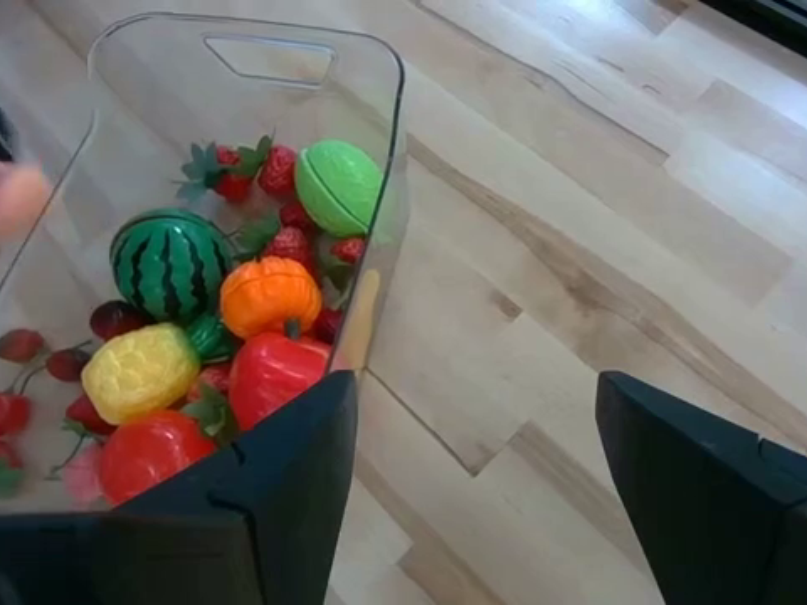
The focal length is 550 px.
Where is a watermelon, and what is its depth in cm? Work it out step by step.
Pixel: (170, 254)
Edge pixels: (112, 240), (221, 285)
Size in pixels = √((221 − 112)² + (285 − 240)²) = 118 px
Actual size ≈ 6.0 cm
Distance from the camera = focal length × actual size ÷ size in pixels = 550 × 6.0 ÷ 118 = 28.0 cm
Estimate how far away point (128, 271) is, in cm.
28.5
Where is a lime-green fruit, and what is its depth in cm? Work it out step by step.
Pixel: (338, 175)
Edge pixels: (326, 230), (345, 143)
Size in pixels = √((345 − 326)² + (230 − 143)²) = 89 px
Actual size ≈ 5.4 cm
Distance from the camera = focal length × actual size ÷ size in pixels = 550 × 5.4 ÷ 89 = 33.4 cm
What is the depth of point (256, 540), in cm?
5.9
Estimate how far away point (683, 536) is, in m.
0.078
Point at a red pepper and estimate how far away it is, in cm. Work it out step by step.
Pixel: (279, 362)
Edge pixels: (229, 397), (313, 340)
Size in pixels = √((313 − 229)² + (397 − 340)²) = 102 px
Actual size ≈ 4.7 cm
Distance from the camera = focal length × actual size ÷ size in pixels = 550 × 4.7 ÷ 102 = 25.3 cm
